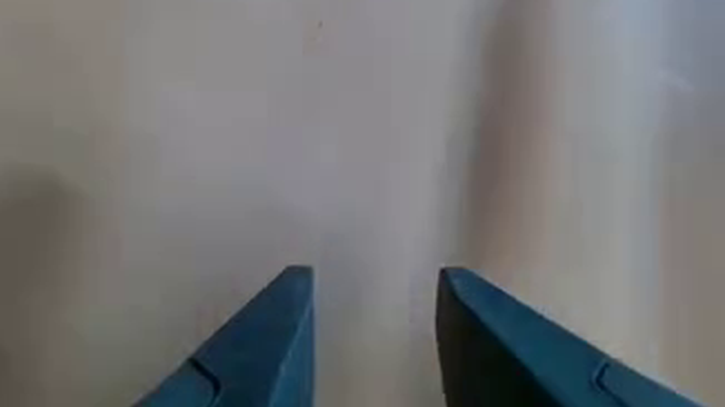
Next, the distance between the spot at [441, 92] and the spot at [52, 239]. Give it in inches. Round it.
3 in
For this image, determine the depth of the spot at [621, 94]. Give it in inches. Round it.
7 in
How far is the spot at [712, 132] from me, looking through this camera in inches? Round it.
7 in
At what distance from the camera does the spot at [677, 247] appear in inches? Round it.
6 in
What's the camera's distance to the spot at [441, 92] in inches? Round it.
6 in
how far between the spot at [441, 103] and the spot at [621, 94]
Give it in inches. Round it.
2 in
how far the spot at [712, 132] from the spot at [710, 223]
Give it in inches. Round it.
1 in
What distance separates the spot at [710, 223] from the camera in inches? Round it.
6 in
